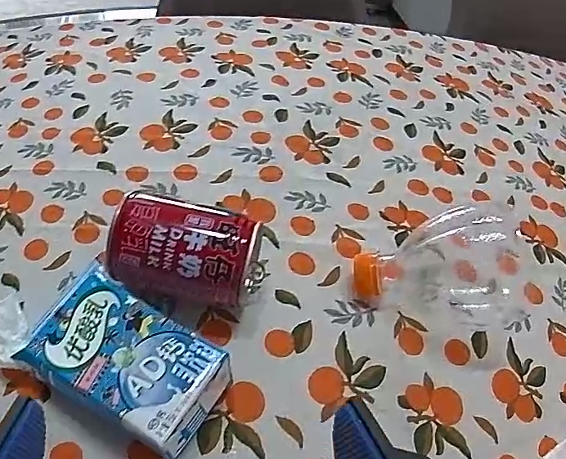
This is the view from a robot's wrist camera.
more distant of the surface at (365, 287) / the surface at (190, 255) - the surface at (365, 287)
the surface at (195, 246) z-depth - 29.7 centimeters
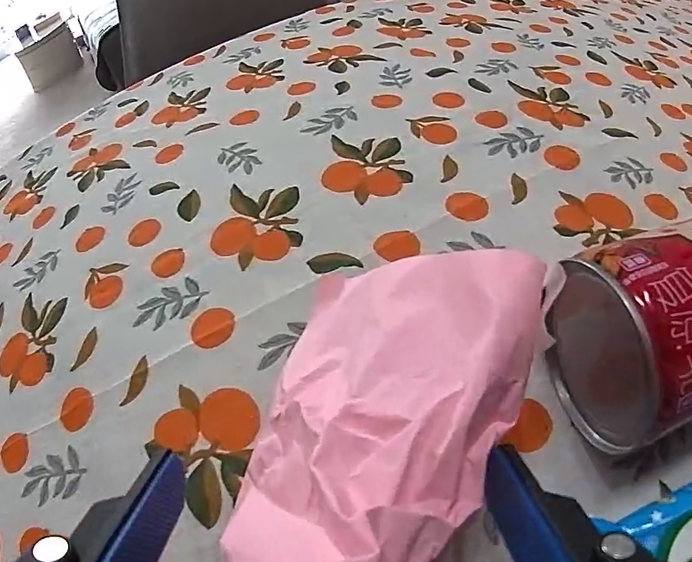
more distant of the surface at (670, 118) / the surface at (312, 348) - the surface at (670, 118)
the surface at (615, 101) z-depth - 27.6 centimeters
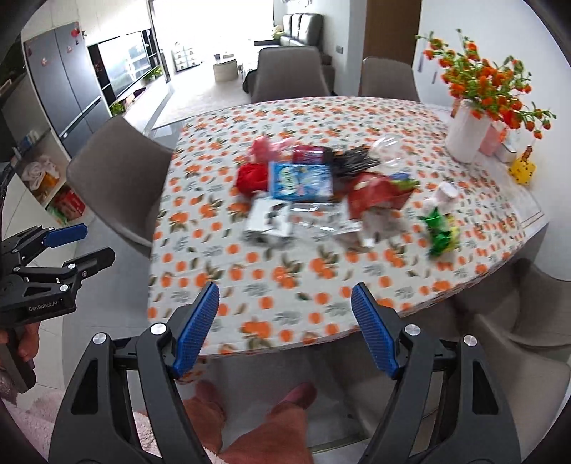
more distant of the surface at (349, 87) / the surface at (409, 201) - the surface at (349, 87)
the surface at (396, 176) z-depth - 34.7 centimeters
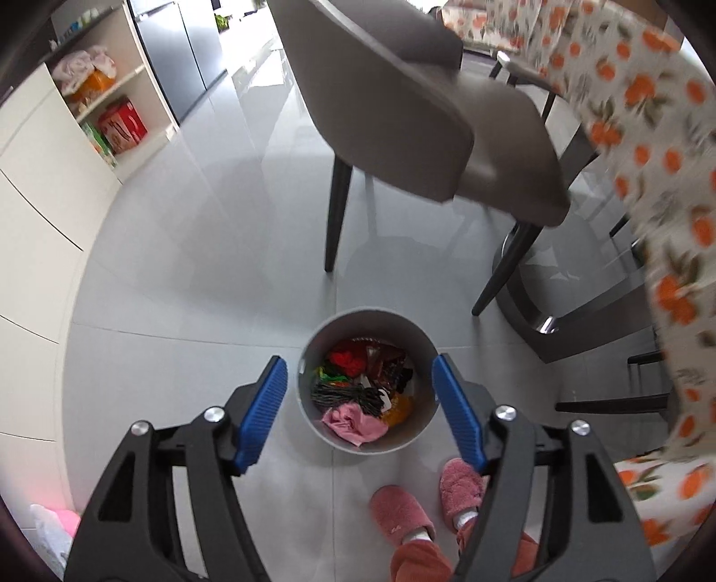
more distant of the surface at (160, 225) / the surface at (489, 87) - the surface at (160, 225)
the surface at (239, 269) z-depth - 76.1 centimeters
